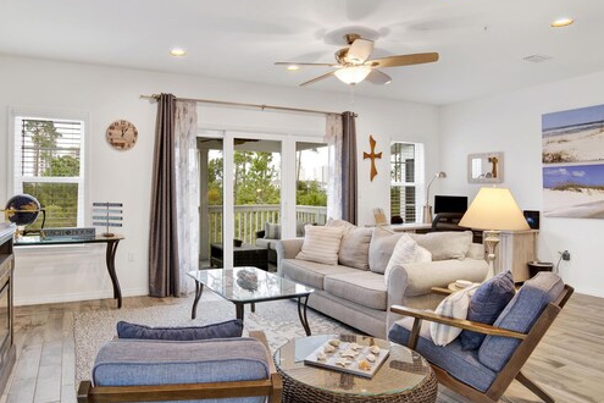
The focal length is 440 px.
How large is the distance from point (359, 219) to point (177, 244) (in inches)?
111

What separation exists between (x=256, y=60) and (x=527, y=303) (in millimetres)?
3612

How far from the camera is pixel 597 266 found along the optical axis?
5531 mm

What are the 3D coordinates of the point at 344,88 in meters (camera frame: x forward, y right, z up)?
(6.19, 0.59, 1.58)

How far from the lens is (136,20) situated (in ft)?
11.7

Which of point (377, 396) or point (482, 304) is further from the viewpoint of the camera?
point (482, 304)

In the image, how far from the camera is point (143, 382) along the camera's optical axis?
1.17m

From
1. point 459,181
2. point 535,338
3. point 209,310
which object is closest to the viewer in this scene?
point 535,338

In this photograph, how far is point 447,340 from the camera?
8.12ft

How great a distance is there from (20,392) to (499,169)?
20.4 ft

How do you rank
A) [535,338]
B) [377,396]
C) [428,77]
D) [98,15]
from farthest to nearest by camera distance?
[428,77] → [98,15] → [535,338] → [377,396]

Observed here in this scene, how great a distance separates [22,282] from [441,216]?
17.8ft

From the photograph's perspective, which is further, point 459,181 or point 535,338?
point 459,181

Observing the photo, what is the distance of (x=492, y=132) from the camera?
6.70 meters

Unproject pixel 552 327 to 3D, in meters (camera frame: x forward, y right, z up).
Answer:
(4.21, 2.26, -1.14)

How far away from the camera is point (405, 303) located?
3353 millimetres

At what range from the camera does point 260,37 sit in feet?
13.3

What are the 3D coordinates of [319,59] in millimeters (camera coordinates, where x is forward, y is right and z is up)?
(4734, 179, 1532)

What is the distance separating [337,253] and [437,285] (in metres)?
1.40

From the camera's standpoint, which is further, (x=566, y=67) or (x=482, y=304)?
(x=566, y=67)

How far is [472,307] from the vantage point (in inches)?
95.6

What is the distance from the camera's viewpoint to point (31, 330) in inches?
148

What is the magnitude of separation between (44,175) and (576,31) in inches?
214
